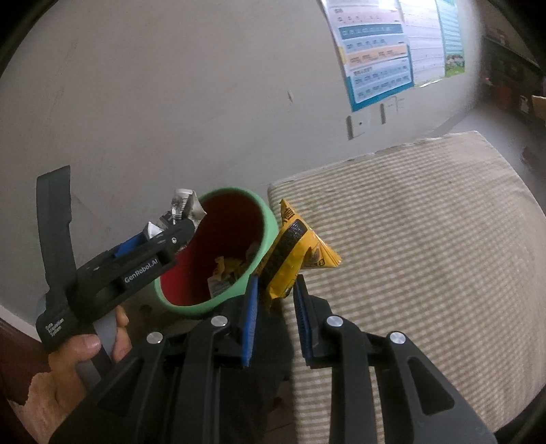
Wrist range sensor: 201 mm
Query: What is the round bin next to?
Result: The round bin is next to a large, pale checked surface that looks like a mattress.
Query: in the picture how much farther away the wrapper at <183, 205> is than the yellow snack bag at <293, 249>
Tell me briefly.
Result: 8.9 cm, approximately.
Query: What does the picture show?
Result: Black gripper jaws are near a yellow and black wrapper beside a bin and a checked mattress, while a hand holds another black gripper on the left and printed sheets hang on the wall.
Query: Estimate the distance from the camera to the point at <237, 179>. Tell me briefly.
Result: Depth: 56.1 cm.
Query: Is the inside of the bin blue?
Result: No, the inside of the bin is dark red.
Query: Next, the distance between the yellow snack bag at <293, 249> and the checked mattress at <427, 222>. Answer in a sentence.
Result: That's roughly 25.0 cm.
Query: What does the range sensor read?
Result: The wrist range sensor reads 201 mm.
